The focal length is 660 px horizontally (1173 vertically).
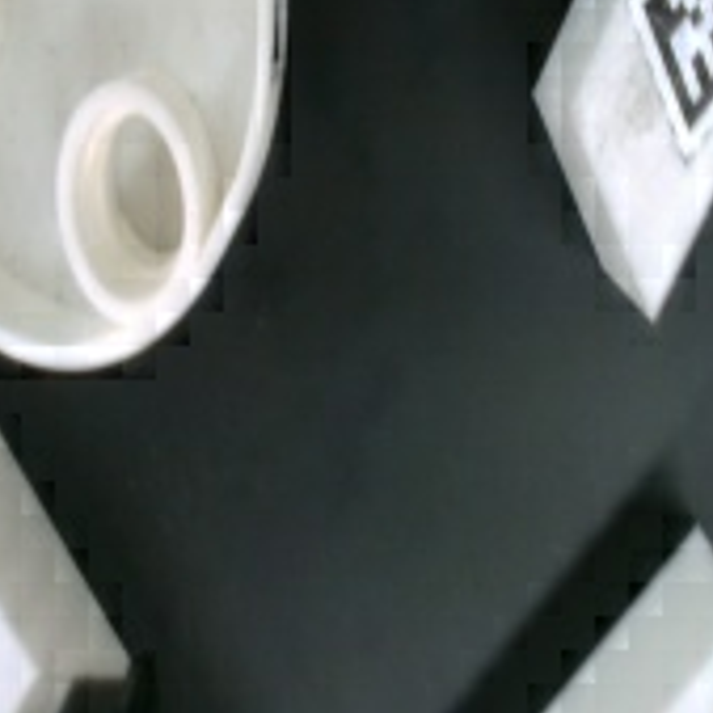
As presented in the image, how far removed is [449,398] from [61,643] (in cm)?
11.4

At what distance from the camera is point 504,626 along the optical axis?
0.677ft

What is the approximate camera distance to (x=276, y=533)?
20.3cm

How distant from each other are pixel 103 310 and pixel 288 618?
79 millimetres

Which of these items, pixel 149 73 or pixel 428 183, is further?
pixel 428 183

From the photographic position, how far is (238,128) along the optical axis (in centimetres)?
17.3

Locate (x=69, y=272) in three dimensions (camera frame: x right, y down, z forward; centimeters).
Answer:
(-7.5, -1.2, 18.1)

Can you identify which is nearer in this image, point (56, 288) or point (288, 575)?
point (56, 288)

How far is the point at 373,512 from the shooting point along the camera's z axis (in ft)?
0.660

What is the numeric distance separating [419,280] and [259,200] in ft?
0.153

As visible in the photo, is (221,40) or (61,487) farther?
(61,487)

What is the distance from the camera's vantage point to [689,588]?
0.191 meters

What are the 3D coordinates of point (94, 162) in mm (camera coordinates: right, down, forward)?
(-63, -26, 166)

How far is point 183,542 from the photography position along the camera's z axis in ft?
0.668

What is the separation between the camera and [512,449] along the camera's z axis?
197 millimetres

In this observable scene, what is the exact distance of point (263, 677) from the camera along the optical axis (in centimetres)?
21.0

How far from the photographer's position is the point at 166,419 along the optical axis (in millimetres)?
198

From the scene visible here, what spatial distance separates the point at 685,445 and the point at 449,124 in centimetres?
9.1

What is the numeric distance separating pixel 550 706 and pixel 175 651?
11.8 centimetres

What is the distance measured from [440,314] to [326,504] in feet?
0.155

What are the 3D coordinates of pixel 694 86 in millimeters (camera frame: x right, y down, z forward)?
(76, -34, 147)
